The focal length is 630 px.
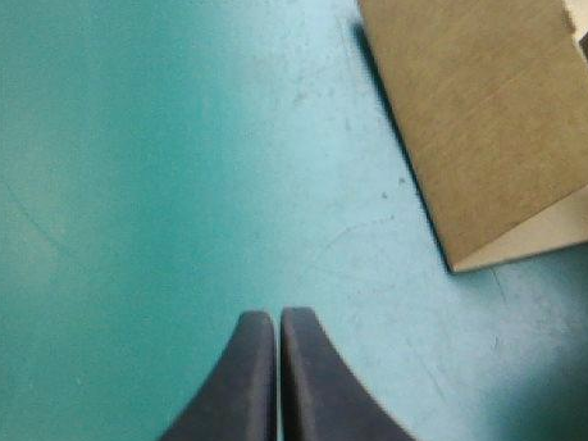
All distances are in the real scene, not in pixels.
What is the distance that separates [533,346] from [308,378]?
22.9 cm

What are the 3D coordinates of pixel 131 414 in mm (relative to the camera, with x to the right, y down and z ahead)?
(-71, 85, 281)

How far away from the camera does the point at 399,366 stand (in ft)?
0.949

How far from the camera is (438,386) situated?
0.933ft

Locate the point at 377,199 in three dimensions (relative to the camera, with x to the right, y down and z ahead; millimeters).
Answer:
(43, -11, 330)

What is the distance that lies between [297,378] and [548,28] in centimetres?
21.4

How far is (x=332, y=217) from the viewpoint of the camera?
0.326 metres

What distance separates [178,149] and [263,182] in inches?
2.07

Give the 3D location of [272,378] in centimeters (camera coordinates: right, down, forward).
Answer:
(-0.3, 2.4, 9.6)

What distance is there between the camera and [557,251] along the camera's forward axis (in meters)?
0.314

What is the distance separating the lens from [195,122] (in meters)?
0.356

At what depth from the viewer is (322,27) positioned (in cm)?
38.9

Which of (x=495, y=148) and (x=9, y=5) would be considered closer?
(x=495, y=148)

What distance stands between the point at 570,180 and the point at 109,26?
0.937 ft

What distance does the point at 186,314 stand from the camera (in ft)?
0.990

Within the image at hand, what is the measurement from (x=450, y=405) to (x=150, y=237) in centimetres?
16.2

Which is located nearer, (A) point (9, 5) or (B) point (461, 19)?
(B) point (461, 19)

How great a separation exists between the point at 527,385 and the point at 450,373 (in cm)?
3.2

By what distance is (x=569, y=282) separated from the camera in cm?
30.6

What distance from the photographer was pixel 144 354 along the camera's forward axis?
0.293 meters
